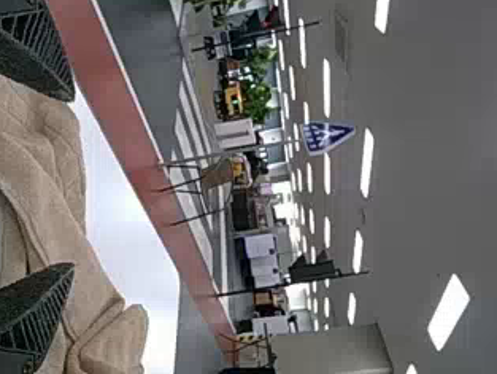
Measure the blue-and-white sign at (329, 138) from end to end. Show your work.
True size ≈ 40.0 cm
Edges: (304, 138), (346, 138)
Size in the image = 346 - 304 = 42 px
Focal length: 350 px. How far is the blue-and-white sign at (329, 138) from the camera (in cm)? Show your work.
Depth = focal length * true size / size in the image = 350 * 40.0 / 42 = 333.3 cm
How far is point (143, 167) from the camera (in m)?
3.200
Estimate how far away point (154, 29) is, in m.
4.589
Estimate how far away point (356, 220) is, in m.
6.360
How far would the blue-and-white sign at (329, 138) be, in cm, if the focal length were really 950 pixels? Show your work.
Depth = focal length * true size / size in the image = 950 * 40.0 / 42 = 904.8 cm
